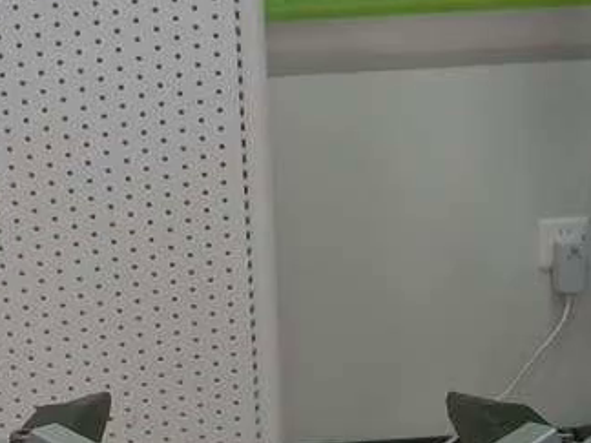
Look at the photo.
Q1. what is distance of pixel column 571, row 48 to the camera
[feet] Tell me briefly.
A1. I'd estimate 3.9 ft.

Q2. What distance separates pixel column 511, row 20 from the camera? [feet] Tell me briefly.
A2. About 3.9 ft from the camera.

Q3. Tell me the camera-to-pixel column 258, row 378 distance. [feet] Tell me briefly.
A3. Looks like 2.2 ft.

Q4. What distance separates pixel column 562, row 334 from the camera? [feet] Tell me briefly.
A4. I'd estimate 4.1 ft.

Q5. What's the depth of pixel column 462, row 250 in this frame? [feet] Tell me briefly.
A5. 4.0 ft or so.

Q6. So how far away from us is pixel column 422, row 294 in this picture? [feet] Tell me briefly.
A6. About 4.0 ft.

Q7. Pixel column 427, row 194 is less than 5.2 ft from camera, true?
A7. Yes.

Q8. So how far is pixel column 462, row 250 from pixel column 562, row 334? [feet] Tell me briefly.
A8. Around 0.8 ft.

